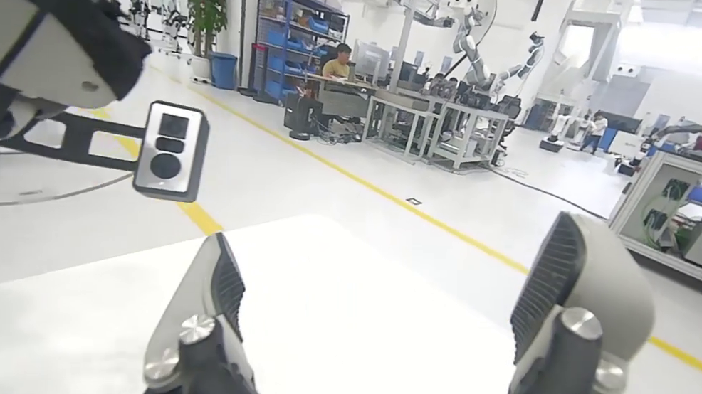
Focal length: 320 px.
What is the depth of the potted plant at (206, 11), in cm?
457.5
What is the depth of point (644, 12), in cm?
579.5
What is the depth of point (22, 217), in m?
1.479
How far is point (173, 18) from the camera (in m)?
5.802
